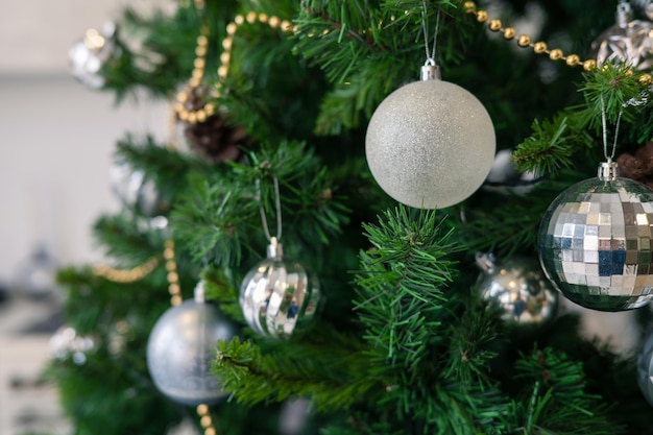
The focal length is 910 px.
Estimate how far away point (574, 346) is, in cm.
69.3
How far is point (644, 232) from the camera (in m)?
0.528
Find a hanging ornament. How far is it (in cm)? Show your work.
Position in the image: (430, 139)
Opposite edges: (426, 9), (430, 208)
Span in the image = √((430 - 426)² + (208 - 9)²) = 199 px
True span ≈ 11.8 cm
Distance = focal length · true span / span in the image = 910 · 11.8 / 199 = 54.0 cm
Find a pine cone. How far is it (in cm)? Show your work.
Position in the image: (214, 135)
Opposite edges: (186, 102), (237, 159)
Span in the image = √((237 - 186)² + (159 - 102)²) = 76 px
True span ≈ 5.9 cm
Distance = focal length · true span / span in the image = 910 · 5.9 / 76 = 70.6 cm
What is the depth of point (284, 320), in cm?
61.0
